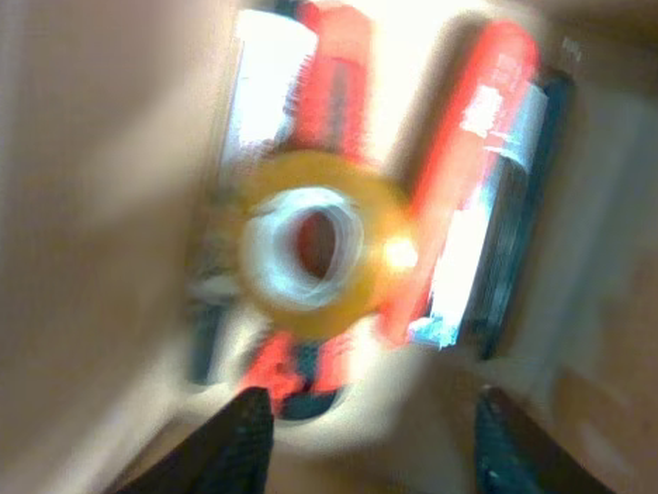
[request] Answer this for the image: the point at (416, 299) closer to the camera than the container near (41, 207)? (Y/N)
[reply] Y
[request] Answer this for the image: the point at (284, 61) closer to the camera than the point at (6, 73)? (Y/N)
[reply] Y
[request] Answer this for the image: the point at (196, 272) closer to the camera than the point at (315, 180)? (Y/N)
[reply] N
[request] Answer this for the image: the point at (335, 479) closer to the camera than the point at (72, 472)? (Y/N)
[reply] Y
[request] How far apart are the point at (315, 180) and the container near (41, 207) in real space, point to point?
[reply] around 12.0cm
